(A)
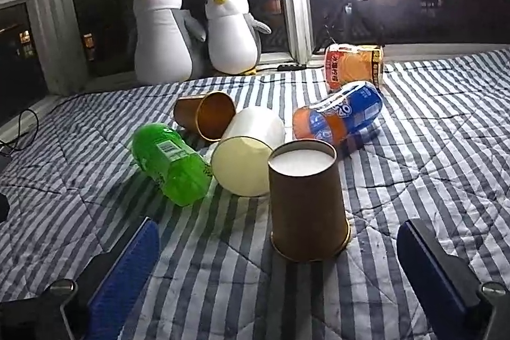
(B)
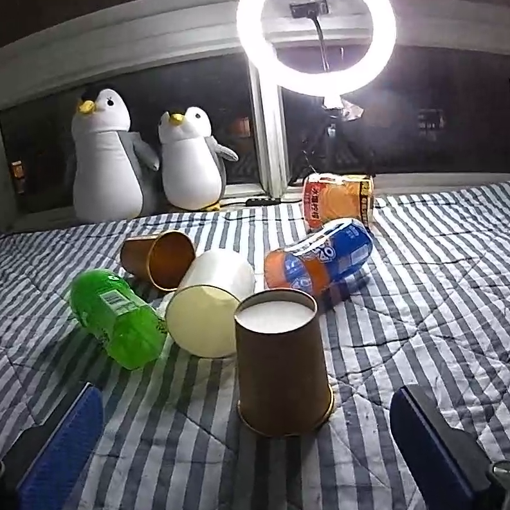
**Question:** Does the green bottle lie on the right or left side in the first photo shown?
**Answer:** left

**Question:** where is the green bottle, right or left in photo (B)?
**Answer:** left

